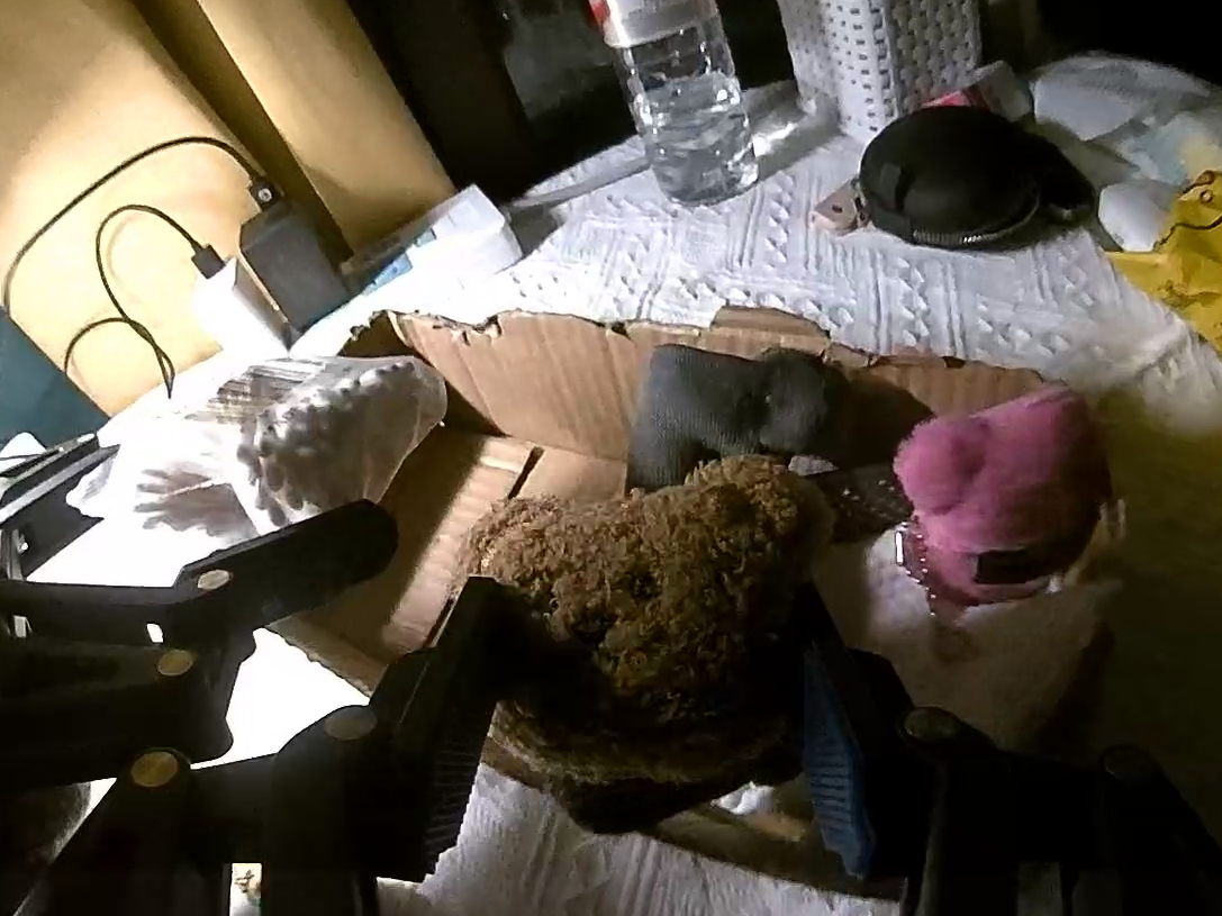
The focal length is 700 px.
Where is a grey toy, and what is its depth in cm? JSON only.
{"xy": [700, 408], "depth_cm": 17.5}
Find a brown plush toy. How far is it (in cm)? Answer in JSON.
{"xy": [657, 677], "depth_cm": 10.0}
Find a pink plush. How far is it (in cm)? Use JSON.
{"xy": [1013, 479], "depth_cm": 13.8}
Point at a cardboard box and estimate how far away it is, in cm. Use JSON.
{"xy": [537, 388], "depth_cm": 25.7}
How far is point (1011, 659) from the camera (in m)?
0.128
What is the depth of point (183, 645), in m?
0.103
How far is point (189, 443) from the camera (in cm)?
15.7
